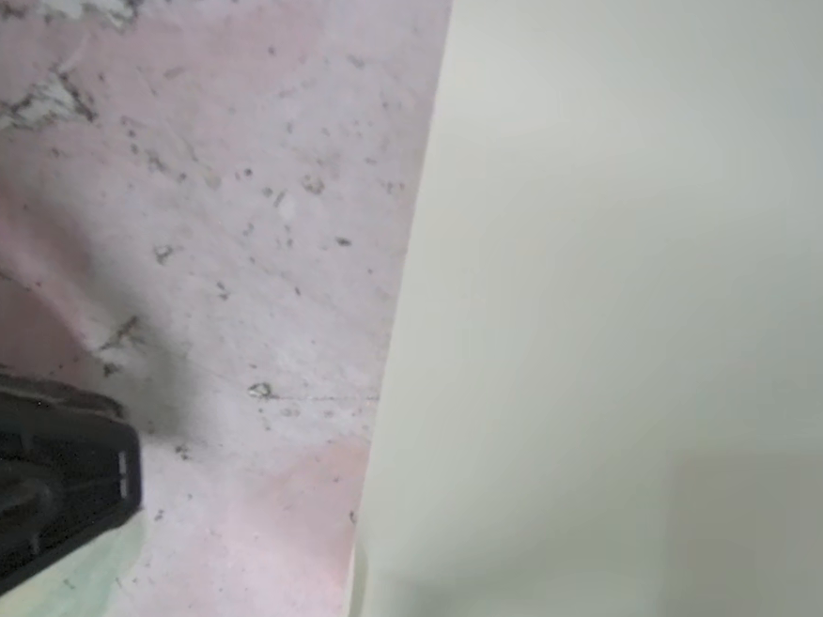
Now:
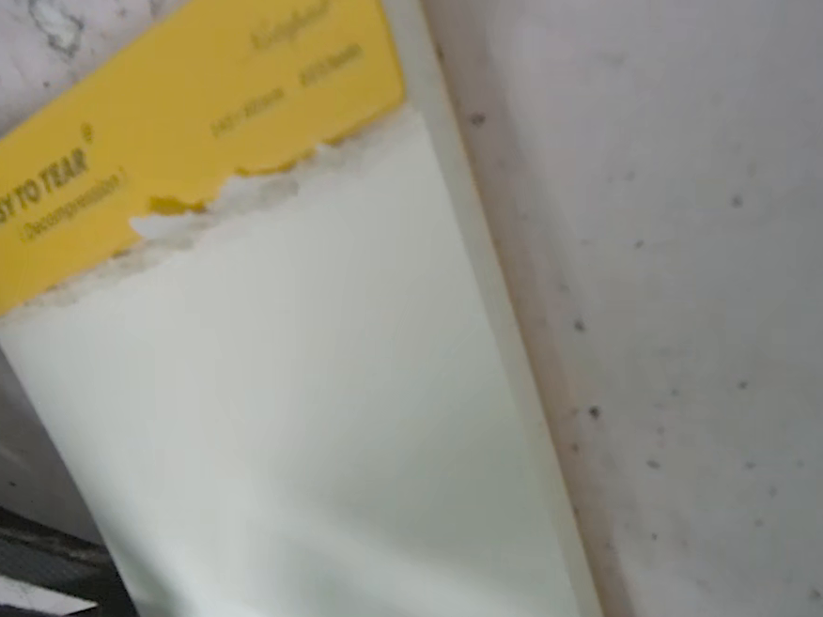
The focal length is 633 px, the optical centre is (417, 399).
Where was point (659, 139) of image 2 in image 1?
out of view
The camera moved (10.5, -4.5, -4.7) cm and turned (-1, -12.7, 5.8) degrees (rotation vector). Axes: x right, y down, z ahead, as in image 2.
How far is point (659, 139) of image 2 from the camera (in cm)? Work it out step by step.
In image 1: out of view, so can't triangulate
Depth ≈ 7.4 cm
